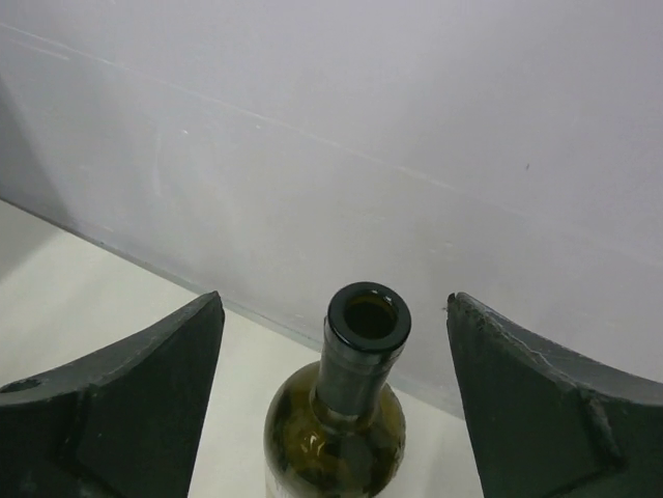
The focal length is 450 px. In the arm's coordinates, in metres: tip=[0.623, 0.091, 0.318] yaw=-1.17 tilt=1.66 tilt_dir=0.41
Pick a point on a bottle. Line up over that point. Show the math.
Bottle: pixel (336, 419)
Where the gripper would land: (331, 309)
Offset right in the image ≈ 0.011 m
Offset up in the image ≈ -0.010 m
Image right, in the arm's axes = (cos(yaw), sin(yaw)) = (cos(-1.17), sin(-1.17)) = (0.390, -0.921)
Image up, in the arm's axes = (-sin(yaw), cos(yaw)) = (0.921, 0.390)
Move = offset right × image right + offset up × image up = 0.011 × (0.390, -0.921) + (-0.010) × (0.921, 0.390) = (-0.005, -0.014) m
Target = tip + move = (0.623, 0.091) + (-0.005, -0.014) = (0.618, 0.077) m
Distance to move = √((-0.005)² + (-0.014)²) = 0.015 m
Lined up to begin with (within 0.02 m)? 0.015 < 0.02, so yes
